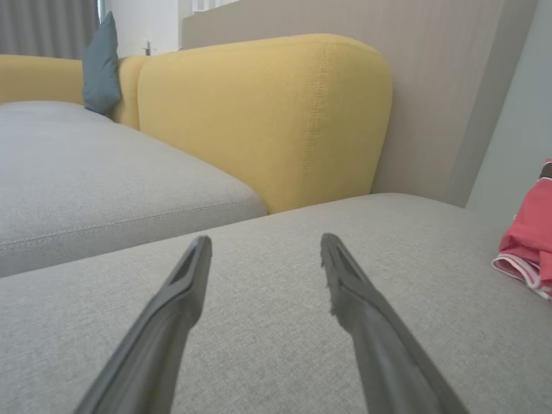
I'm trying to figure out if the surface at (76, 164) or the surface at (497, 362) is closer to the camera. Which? The surface at (497, 362).
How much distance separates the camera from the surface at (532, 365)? Approx. 7.7 in.
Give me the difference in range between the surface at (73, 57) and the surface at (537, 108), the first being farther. Approx. 80.8 in.
